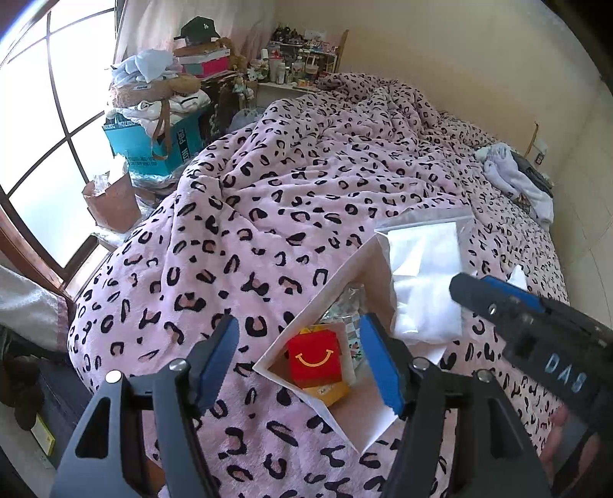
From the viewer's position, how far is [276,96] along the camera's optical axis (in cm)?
135.4

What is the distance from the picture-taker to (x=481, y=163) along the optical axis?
2.778 feet

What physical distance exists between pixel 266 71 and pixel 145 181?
112.8 cm

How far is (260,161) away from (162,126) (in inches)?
19.87

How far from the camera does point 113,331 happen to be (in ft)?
0.950

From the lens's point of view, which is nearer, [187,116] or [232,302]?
[232,302]

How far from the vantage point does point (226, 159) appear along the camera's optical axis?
55.9 centimetres

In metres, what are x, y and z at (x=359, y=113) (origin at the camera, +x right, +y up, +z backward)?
(0.246, 0.593, -0.833)

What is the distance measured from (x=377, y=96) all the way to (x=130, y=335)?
1.222 m

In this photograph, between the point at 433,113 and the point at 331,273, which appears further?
the point at 433,113

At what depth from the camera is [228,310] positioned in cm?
33.6

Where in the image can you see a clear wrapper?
(347, 303)

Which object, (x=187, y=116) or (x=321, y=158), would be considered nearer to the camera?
(x=321, y=158)

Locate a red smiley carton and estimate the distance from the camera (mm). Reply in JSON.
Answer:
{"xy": [314, 360], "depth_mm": 225}

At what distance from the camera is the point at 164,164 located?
79.8 cm

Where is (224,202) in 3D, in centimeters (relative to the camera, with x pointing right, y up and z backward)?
(-16.2, 11.6, -47.6)

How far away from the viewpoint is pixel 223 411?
253 mm

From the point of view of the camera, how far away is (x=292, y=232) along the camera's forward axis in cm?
42.3

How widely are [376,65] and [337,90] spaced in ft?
1.967

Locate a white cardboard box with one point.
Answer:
(347, 276)
